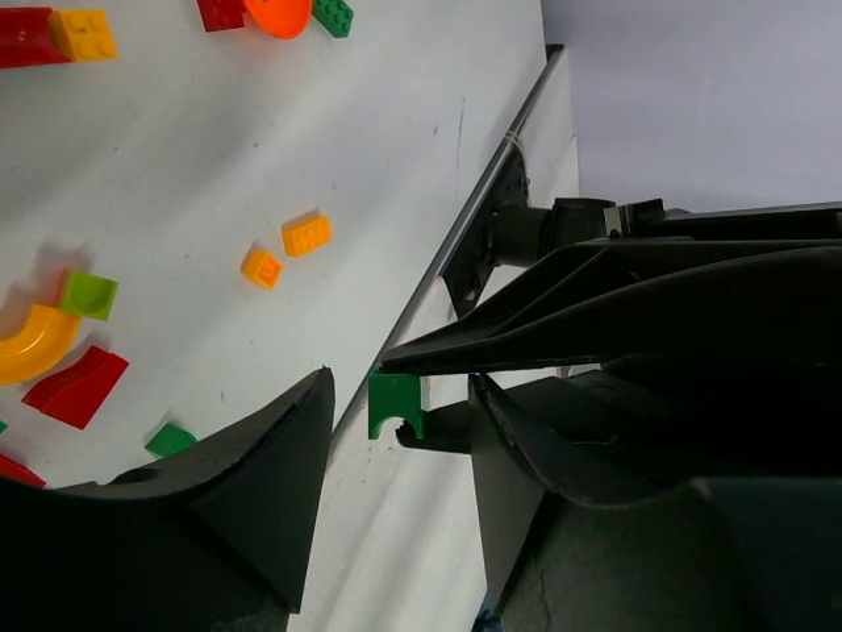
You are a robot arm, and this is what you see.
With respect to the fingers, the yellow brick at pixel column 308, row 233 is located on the left.
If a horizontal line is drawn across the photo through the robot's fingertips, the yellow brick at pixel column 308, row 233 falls above it.
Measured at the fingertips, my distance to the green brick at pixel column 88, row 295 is 130 millimeters.
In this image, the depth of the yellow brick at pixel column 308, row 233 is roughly 306 millimeters.
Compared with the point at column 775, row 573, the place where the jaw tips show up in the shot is higher.
